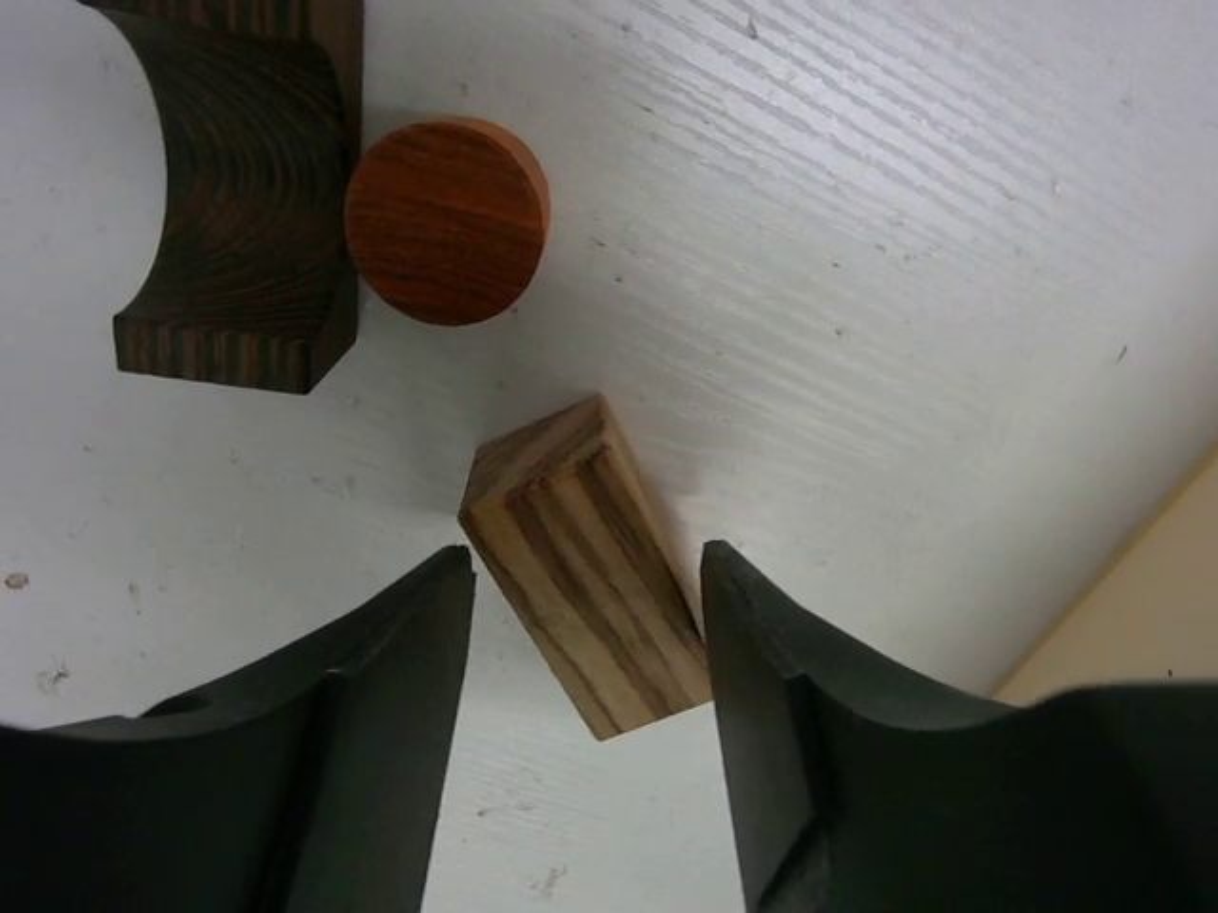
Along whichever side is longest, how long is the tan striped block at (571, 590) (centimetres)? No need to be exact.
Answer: 6 cm
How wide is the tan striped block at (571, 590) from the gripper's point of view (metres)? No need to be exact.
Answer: 0.03 m
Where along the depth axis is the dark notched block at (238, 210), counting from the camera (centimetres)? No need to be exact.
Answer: 12 cm
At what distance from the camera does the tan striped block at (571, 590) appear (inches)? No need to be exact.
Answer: 5 in
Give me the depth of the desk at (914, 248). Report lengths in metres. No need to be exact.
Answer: 0.14 m
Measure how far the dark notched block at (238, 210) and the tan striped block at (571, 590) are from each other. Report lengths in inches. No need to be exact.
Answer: 3 in
